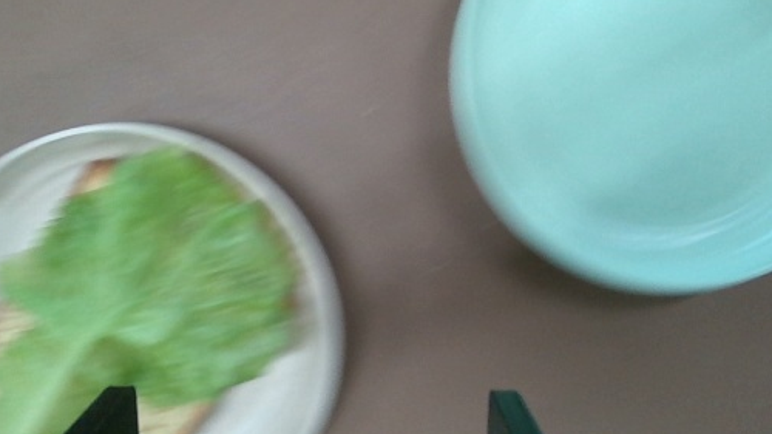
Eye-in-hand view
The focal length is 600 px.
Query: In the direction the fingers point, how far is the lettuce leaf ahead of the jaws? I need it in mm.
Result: 97
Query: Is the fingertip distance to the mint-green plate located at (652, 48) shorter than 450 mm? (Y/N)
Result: Y.
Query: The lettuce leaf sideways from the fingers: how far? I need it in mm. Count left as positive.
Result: +75
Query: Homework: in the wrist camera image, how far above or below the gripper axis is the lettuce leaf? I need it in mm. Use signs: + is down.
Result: -7
